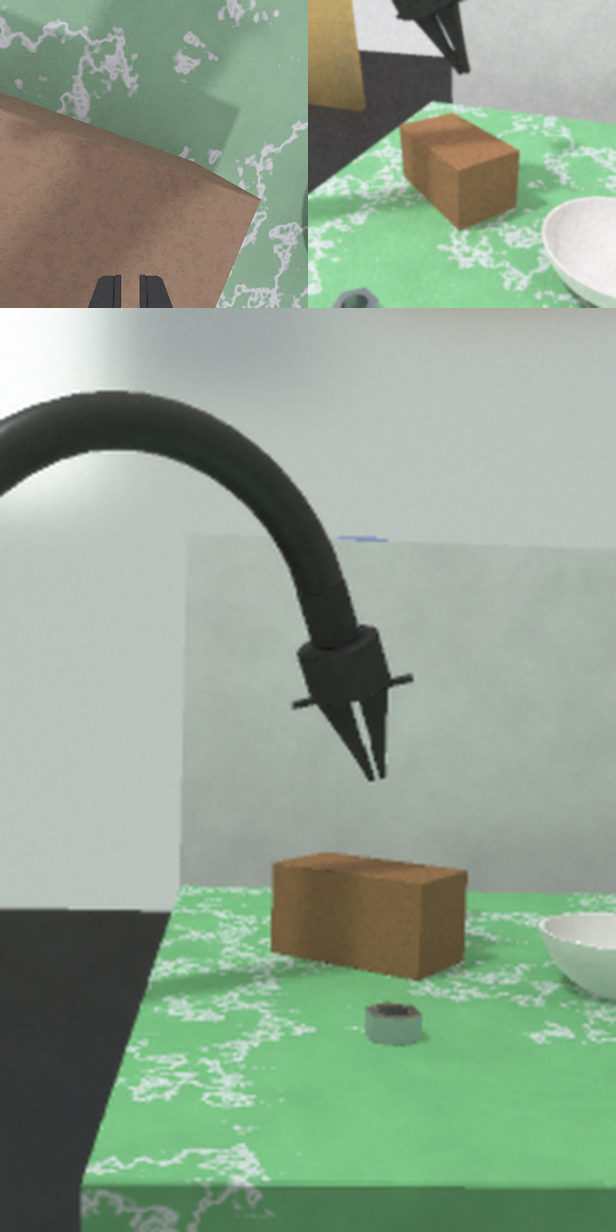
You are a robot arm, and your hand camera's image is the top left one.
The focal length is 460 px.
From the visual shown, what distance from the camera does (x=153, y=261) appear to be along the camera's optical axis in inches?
8.83

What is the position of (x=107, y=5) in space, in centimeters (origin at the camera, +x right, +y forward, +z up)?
(-2.8, 28.0, 9.2)

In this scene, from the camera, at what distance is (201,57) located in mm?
305

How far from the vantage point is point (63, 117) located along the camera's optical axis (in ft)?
0.879

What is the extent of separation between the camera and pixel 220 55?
30.9 cm

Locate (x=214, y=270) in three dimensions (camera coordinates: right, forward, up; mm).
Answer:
(31, 236, -60)

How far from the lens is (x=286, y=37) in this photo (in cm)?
32.1

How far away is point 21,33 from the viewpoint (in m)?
0.268

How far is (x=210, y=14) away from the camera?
0.989 feet

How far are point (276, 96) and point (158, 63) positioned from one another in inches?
3.60

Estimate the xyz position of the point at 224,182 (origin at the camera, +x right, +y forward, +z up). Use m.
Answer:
(0.039, 0.254, -0.015)

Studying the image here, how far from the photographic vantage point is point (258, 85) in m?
0.323

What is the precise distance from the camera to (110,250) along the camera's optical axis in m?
0.216
